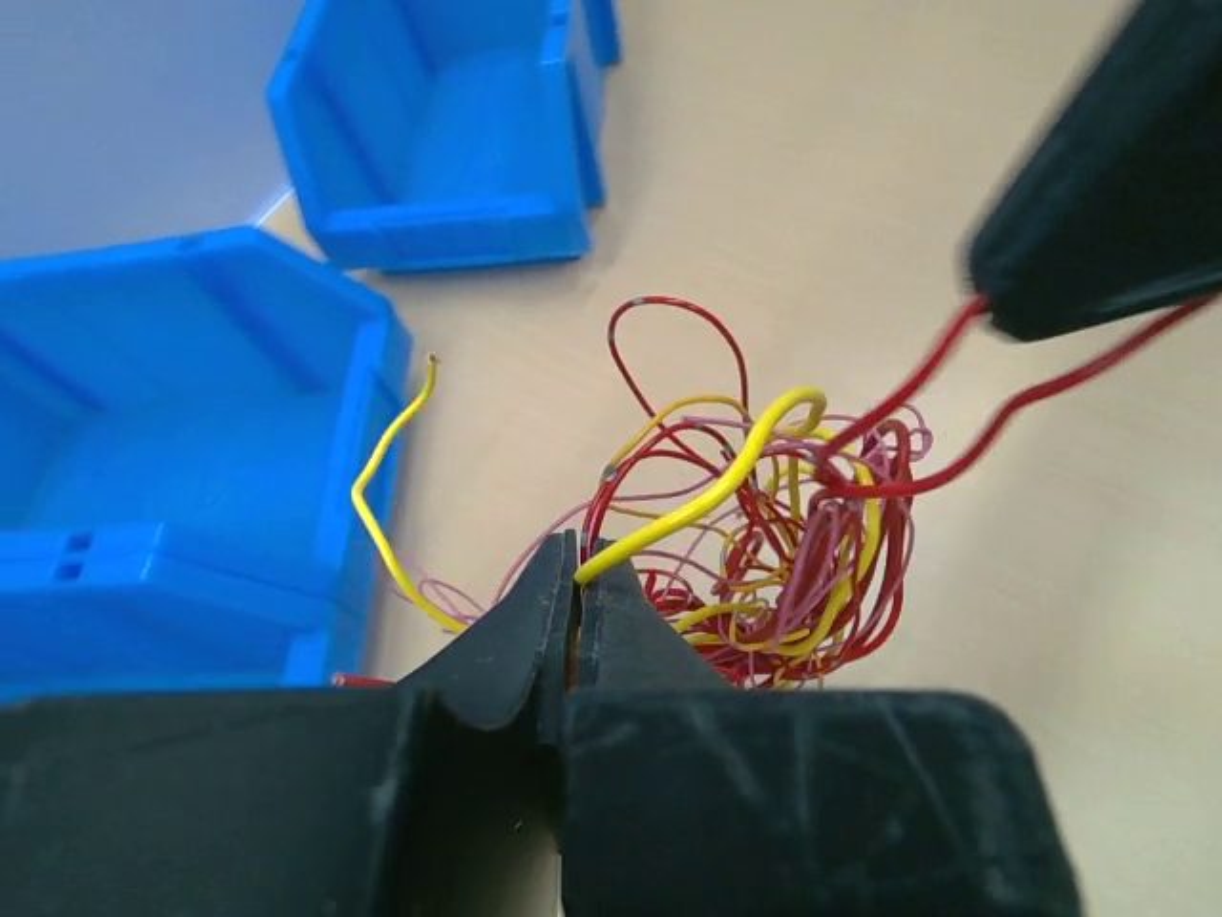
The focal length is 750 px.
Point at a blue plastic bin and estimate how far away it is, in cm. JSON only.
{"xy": [440, 123], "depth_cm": 50.1}
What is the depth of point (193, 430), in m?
0.41
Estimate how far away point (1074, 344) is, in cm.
34.9
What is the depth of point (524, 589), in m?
0.11
